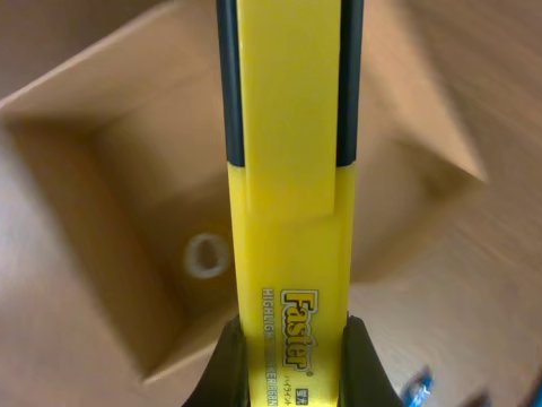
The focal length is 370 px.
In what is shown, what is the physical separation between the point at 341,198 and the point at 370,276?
0.274m

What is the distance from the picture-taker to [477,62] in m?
0.295

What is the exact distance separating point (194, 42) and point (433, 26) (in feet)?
0.642

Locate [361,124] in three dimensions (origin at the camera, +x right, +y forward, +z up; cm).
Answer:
(7.8, 30.7, 6.7)

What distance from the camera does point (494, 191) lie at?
0.301 meters

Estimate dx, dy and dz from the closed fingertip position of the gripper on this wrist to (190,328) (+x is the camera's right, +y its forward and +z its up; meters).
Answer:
(-0.074, 0.218, -0.070)

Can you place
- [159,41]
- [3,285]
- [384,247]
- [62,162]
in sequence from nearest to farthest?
[159,41] < [62,162] < [384,247] < [3,285]

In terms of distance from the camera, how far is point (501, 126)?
296 mm

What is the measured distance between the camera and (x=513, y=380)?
311 mm

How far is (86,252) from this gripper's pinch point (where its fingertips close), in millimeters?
207

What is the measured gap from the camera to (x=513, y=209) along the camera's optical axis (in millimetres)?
300

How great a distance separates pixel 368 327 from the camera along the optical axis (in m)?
0.319

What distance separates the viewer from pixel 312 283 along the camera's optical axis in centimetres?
6.7

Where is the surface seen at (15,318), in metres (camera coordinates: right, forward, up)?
(-0.232, 0.349, -0.105)

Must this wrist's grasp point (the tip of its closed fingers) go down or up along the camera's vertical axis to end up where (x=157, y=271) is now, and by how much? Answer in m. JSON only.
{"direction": "down", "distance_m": 0.025}

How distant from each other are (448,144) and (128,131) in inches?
10.44

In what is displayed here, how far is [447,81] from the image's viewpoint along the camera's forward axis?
11.73 inches

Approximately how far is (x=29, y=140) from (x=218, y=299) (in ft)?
0.615

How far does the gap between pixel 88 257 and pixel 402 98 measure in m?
0.258

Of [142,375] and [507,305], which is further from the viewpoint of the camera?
[507,305]

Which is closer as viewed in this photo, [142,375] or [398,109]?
[142,375]

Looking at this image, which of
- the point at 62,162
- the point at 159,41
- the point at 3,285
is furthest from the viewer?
the point at 3,285

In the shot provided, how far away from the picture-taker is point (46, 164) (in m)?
0.269

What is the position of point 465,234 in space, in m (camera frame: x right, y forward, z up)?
(0.169, 0.305, -0.027)

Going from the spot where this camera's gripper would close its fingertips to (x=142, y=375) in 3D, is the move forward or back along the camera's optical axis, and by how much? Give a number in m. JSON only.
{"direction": "forward", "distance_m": 0.145}

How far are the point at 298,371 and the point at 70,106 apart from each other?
0.260 metres

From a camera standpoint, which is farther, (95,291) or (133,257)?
(133,257)
